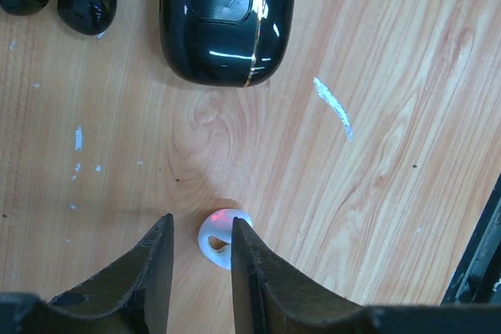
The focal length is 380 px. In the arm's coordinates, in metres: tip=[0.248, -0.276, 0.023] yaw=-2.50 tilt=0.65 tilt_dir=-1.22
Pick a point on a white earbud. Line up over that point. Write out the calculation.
White earbud: pixel (219, 234)
Going straight down, the gripper lands at: (195, 211)
Error right in the image ≈ 0.008 m
Error up in the image ≈ -0.007 m
Image right, in the arm's axes = (cos(yaw), sin(yaw)) = (cos(-2.50), sin(-2.50)) = (-0.801, -0.598)
Image up, in the arm's axes = (-sin(yaw), cos(yaw)) = (0.598, -0.801)
Move = error right × image right + error up × image up = 0.008 × (-0.801, -0.598) + (-0.007) × (0.598, -0.801) = (-0.011, 0.001) m
New position = tip + move = (0.248, -0.276) + (-0.011, 0.001) = (0.237, -0.275) m
Length of the move = √((-0.011)² + 0.001²) = 0.011 m
Already lined up (within 0.02 m)? 0.011 < 0.02, so yes
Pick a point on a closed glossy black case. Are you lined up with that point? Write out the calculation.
Closed glossy black case: pixel (226, 17)
Going straight down, the gripper lands at: (195, 211)
Error right in the image ≈ 0.004 m
Error up in the image ≈ 0.073 m
Image right, in the arm's axes = (cos(yaw), sin(yaw)) = (cos(-2.50), sin(-2.50)) = (-0.801, -0.598)
Image up, in the arm's axes = (-sin(yaw), cos(yaw)) = (0.598, -0.801)
Move = error right × image right + error up × image up = 0.004 × (-0.801, -0.598) + 0.073 × (0.598, -0.801) = (0.040, -0.061) m
New position = tip + move = (0.248, -0.276) + (0.040, -0.061) = (0.288, -0.337) m
Length of the move = √(0.040² + (-0.061)²) = 0.073 m
Lined up (within 0.02 m)? 0.073 ≥ 0.02, so no
